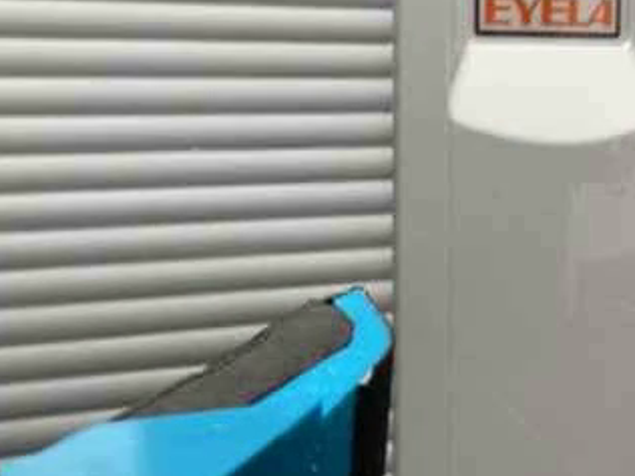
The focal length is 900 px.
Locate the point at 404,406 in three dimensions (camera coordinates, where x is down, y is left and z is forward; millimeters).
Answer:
(38, -19, 208)

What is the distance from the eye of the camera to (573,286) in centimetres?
22.2

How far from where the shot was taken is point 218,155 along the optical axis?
0.186 meters

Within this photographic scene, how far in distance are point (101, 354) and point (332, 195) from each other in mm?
59

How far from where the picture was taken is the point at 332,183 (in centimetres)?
19.7

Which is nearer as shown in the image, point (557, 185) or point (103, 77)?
point (103, 77)

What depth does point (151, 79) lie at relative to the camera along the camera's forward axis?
0.179 metres

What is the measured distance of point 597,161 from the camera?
222 millimetres

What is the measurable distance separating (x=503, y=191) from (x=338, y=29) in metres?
0.054

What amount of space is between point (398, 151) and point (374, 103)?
0.040ft

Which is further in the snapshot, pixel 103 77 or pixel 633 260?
pixel 633 260

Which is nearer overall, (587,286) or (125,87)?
(125,87)

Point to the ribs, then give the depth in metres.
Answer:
(77, 135), 0.175 metres

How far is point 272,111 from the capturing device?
0.190 m

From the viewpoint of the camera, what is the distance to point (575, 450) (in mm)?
227

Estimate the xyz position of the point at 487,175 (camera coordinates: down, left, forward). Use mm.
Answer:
(-14, -38, 210)

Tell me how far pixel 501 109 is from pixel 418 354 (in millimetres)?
59

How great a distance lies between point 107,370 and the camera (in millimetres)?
183
